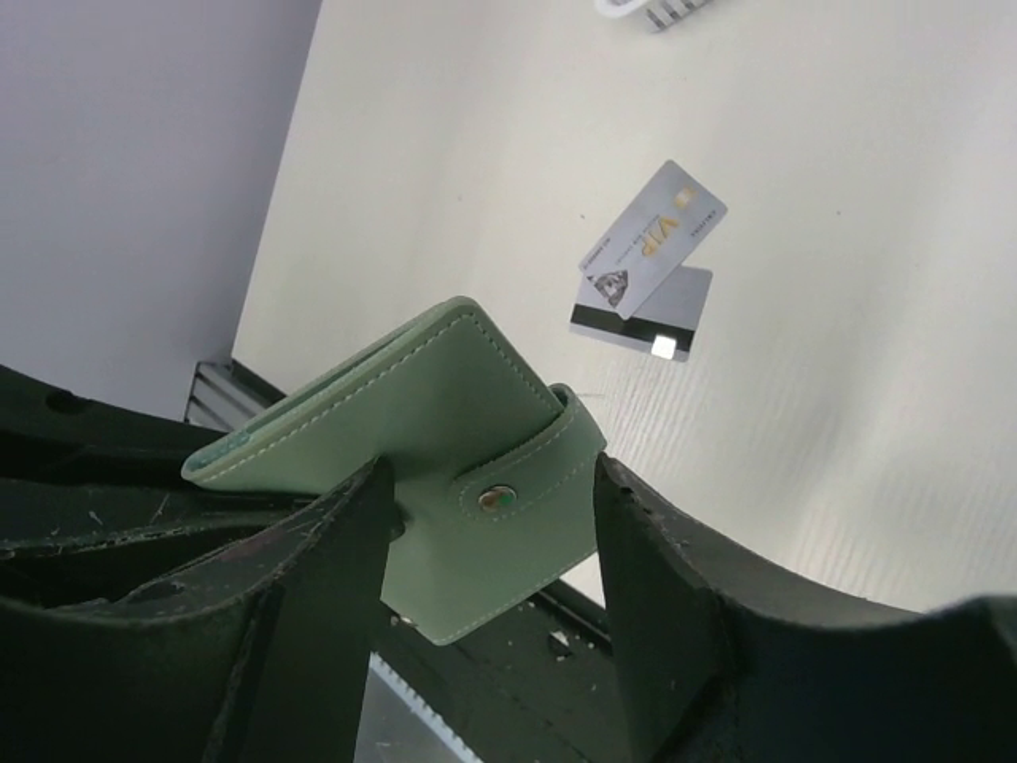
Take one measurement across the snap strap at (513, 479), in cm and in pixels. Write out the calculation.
True size ≈ 4.0 cm
Endpoints: (474, 518), (586, 410)
Apparent size = √((586 − 474)² + (518 − 410)²) = 156 px
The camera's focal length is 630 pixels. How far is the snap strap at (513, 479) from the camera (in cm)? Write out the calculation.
Distance from the camera = focal length × true size ÷ apparent size = 630 × 4.0 ÷ 156 = 16.2 cm
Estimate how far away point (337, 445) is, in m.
0.14
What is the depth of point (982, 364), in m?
0.27
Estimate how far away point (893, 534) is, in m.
0.28
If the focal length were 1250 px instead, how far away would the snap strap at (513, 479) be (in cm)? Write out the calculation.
Distance from the camera = focal length × true size ÷ apparent size = 1250 × 4.0 ÷ 156 = 32.1 cm
